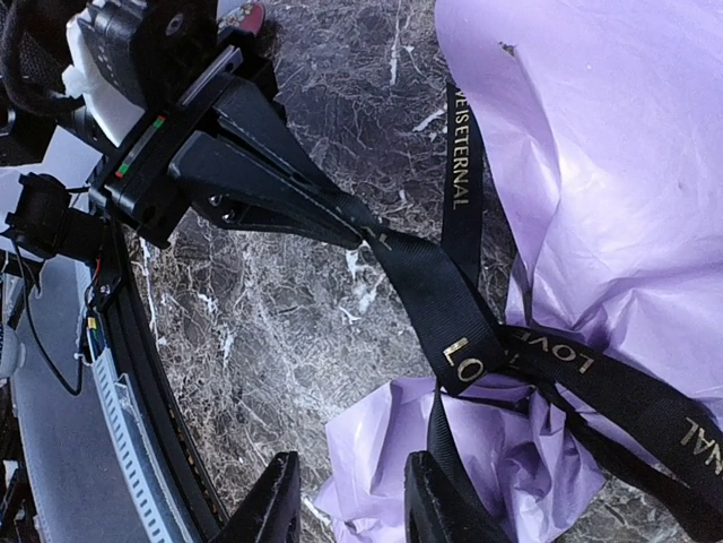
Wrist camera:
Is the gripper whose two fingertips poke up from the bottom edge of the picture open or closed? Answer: It is open, with a clear gap between its two fingertips.
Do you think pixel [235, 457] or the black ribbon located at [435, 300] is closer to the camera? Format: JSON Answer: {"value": "black ribbon located at [435, 300]"}
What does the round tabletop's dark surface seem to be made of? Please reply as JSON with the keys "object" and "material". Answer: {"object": "tabletop", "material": "marble or a marble-look surface"}
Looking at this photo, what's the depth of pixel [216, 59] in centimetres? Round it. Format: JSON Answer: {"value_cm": 14}
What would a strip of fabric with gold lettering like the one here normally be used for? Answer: It is normally used for tying and decorating gifts or bouquets.
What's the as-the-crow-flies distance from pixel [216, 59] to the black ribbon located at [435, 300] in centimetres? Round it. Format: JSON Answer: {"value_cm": 14}
